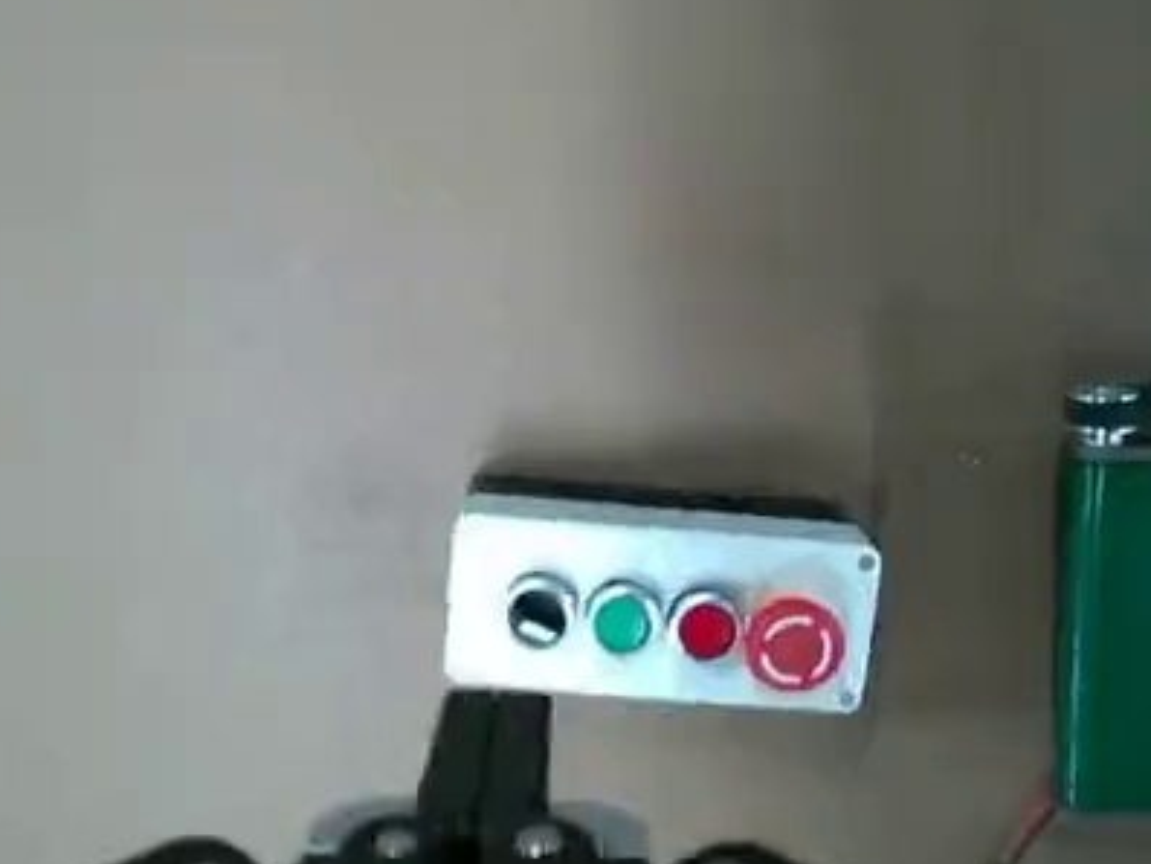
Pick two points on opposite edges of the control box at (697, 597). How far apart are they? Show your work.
Physical span ≈ 16.9 cm
Edge pixels: (452, 579), (874, 611)
Span in the image = sqrt((874 - 452)^2 + (611 - 579)^2) = 423 px
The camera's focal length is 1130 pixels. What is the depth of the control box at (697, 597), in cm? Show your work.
Depth = focal length * physical span / span in the image = 1130 * 16.9 / 423 = 45.1 cm
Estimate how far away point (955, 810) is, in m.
0.537
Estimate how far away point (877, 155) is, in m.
0.483
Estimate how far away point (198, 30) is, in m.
0.473
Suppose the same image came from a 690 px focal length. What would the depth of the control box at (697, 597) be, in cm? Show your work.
Depth = focal length * physical span / span in the image = 690 * 16.9 / 423 = 27.6 cm
